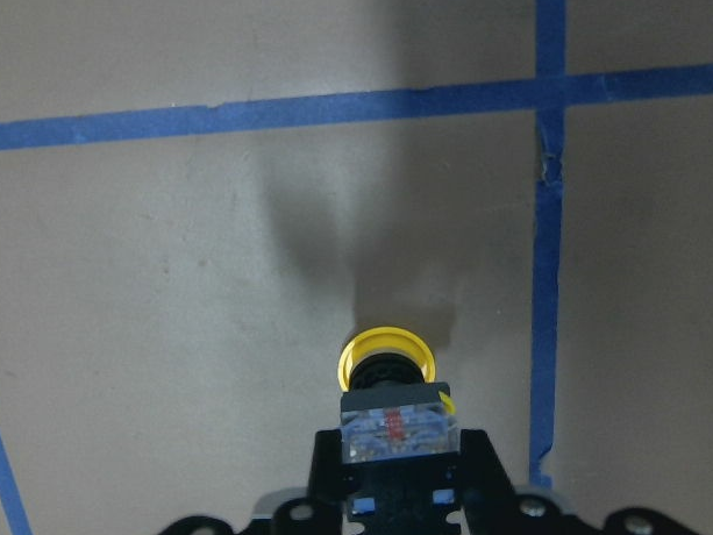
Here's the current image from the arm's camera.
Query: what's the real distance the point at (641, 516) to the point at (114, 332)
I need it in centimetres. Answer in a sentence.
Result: The vector from the point at (641, 516) to the point at (114, 332) has a length of 19.6 cm.
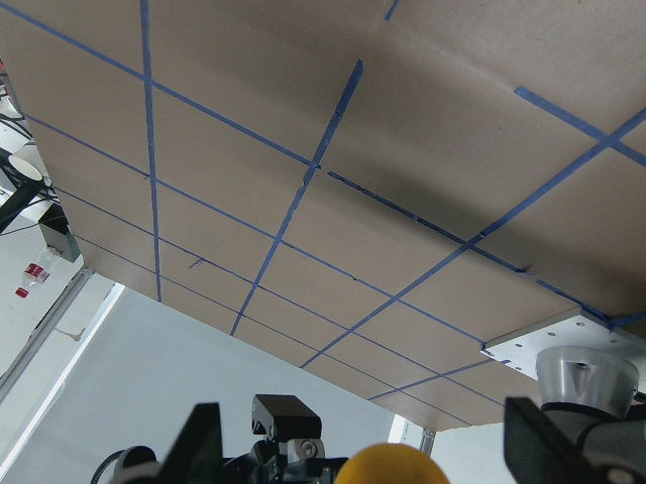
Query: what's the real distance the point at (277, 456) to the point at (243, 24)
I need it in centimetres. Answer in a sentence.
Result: The vector from the point at (277, 456) to the point at (243, 24) has a length of 40.9 cm.
